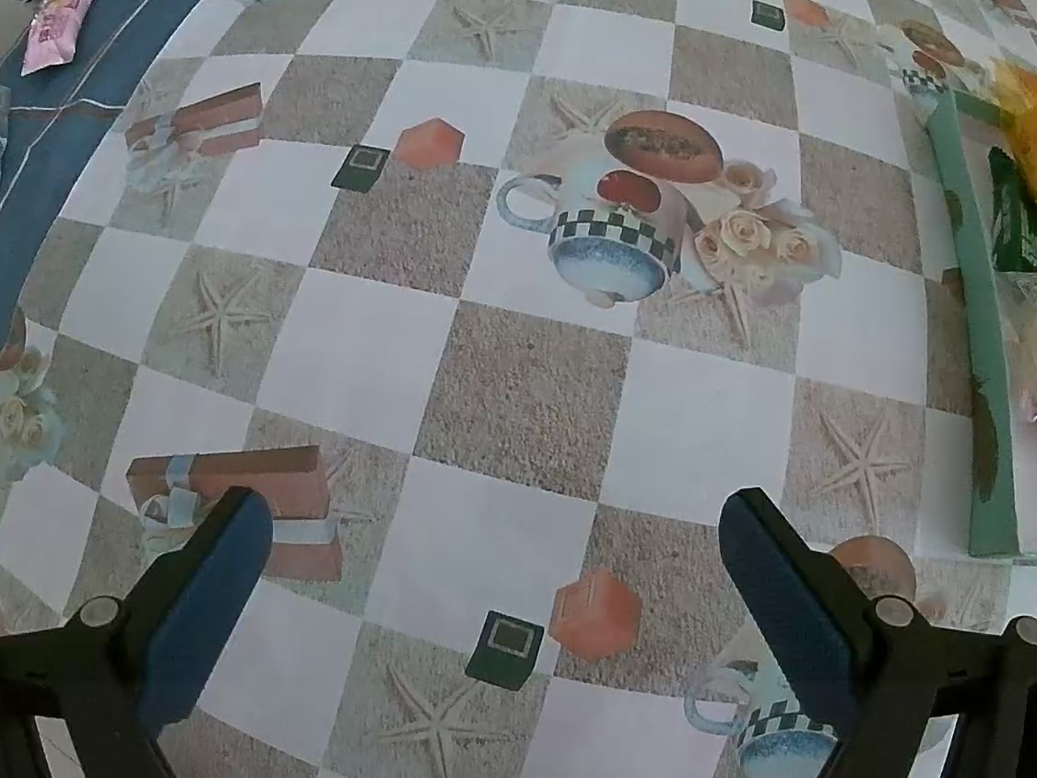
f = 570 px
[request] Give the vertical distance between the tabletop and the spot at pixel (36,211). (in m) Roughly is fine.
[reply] 0.00 metres.
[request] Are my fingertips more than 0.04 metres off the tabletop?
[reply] Yes.
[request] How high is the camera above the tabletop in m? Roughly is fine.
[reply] 0.19 metres.
